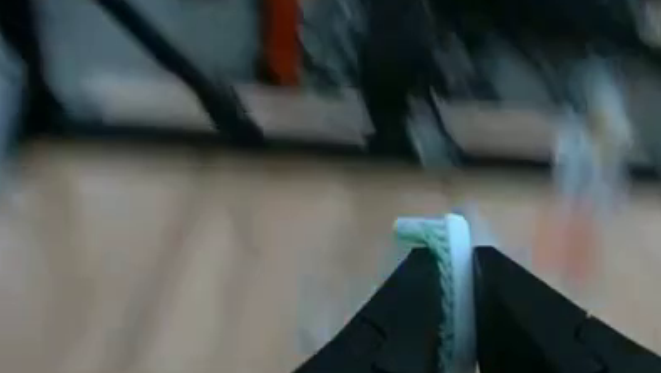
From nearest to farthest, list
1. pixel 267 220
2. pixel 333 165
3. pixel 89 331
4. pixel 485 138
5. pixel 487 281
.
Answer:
1. pixel 487 281
2. pixel 89 331
3. pixel 267 220
4. pixel 333 165
5. pixel 485 138

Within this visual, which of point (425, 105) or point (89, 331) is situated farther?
point (425, 105)

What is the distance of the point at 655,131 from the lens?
2.917 meters

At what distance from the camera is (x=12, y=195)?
1.595 feet

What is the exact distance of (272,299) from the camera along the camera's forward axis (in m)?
0.396

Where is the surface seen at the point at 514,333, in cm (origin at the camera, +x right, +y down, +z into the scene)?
(2.5, 2.0, 7.3)

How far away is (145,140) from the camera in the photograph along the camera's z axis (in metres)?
0.578

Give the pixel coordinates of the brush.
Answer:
(447, 289)

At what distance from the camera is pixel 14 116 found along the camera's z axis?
21.74 inches

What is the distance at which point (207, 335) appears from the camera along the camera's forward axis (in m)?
0.366

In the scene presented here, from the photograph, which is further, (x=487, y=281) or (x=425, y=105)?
(x=425, y=105)

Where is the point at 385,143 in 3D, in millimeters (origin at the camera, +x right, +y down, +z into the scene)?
(60, -46, 584)

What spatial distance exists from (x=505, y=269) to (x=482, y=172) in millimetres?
510

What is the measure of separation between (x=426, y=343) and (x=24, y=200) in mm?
492

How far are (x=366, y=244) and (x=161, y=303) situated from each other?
164mm

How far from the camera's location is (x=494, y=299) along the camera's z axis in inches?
3.24

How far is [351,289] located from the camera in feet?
1.347
